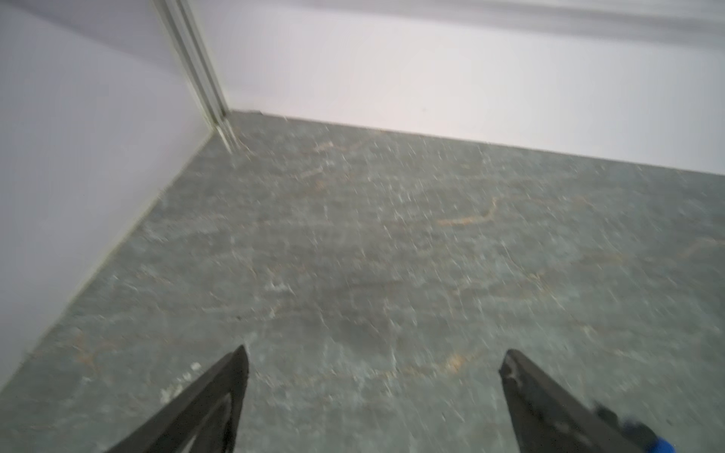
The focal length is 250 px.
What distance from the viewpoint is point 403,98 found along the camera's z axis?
1.458 ft

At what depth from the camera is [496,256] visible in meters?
0.33

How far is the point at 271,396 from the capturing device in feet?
0.77

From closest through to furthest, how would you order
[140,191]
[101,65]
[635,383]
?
1. [635,383]
2. [101,65]
3. [140,191]

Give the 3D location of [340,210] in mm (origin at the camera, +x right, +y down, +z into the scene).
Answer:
(-38, -17, 366)

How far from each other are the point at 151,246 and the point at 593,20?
632mm

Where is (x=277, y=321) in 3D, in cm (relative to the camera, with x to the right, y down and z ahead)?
(-9.6, 9.8, 27.4)

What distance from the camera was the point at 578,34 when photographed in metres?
0.35

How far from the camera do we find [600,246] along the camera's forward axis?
346mm

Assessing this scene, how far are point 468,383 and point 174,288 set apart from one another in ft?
1.08

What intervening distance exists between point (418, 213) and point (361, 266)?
114mm

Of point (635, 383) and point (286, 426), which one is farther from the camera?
point (635, 383)

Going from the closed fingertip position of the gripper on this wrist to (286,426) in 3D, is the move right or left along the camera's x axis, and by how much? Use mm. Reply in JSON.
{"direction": "left", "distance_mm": 70}

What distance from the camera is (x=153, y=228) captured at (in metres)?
0.34

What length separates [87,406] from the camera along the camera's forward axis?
0.23m

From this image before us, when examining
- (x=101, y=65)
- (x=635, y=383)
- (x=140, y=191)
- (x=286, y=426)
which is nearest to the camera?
(x=286, y=426)

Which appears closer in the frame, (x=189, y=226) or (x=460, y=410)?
(x=460, y=410)

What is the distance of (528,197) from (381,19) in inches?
13.11

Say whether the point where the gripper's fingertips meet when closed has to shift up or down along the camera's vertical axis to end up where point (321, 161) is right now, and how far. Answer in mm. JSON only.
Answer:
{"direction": "up", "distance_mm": 146}

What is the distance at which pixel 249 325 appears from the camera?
270 millimetres

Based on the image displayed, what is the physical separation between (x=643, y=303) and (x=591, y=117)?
27.7 centimetres

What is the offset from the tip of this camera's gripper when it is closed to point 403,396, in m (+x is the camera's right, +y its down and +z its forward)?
(0.035, 0.101, 0.145)

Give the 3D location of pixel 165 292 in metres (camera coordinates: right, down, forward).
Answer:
(-0.227, 0.073, 0.287)

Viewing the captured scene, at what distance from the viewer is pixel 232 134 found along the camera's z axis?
45.6cm

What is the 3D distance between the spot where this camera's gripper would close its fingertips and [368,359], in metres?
0.18

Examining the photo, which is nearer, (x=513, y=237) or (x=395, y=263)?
(x=395, y=263)

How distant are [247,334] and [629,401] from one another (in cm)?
37.9
